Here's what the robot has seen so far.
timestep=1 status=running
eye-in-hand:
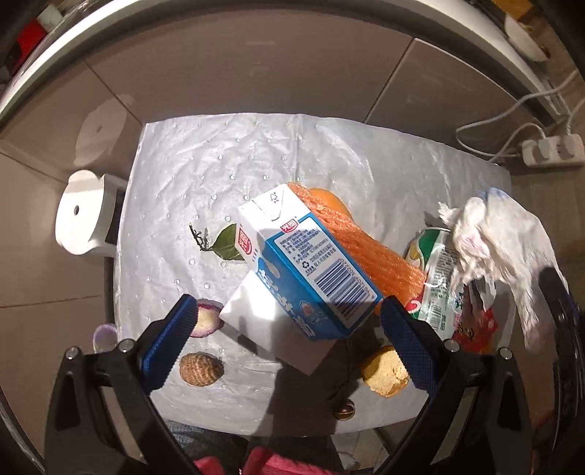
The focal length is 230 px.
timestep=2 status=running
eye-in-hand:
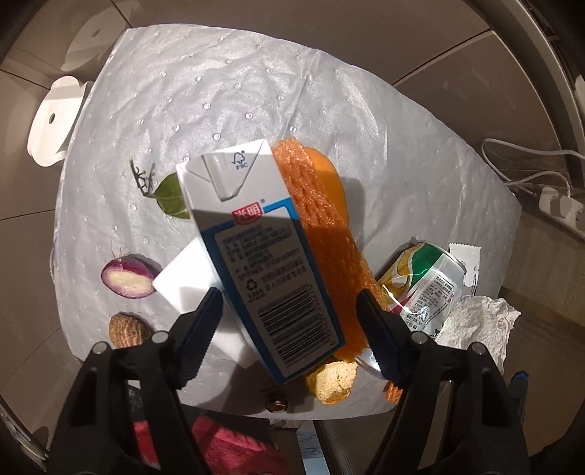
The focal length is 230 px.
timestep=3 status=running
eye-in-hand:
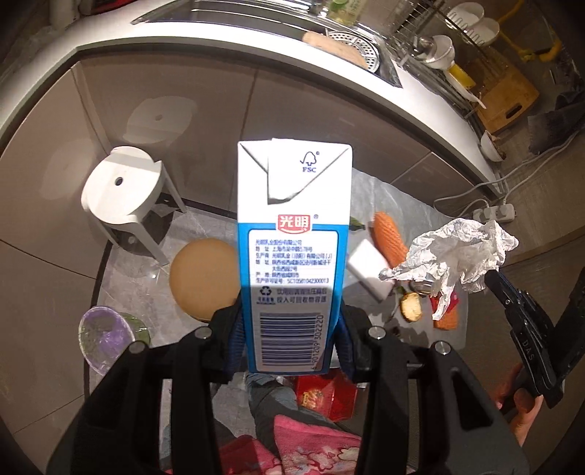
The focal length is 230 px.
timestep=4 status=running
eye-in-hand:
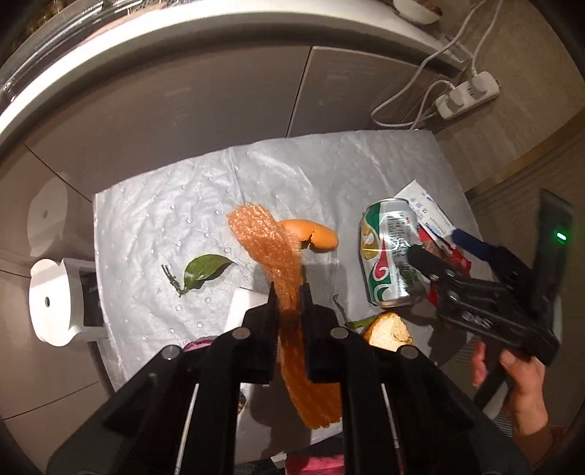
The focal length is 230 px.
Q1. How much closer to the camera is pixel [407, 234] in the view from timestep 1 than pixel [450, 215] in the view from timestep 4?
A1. 0.081 m.

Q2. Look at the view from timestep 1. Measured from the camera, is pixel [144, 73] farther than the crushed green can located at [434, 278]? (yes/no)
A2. Yes.

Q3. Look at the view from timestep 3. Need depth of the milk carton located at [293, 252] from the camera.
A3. 0.076 m.

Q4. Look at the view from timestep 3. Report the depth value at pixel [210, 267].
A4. 0.739 m.

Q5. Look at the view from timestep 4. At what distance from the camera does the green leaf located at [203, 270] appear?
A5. 0.206 m.

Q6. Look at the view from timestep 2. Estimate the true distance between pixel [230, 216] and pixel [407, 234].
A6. 0.161 m.

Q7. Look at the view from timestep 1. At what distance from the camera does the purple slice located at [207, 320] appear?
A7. 0.190 m.

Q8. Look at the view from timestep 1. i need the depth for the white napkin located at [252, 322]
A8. 0.188 m.

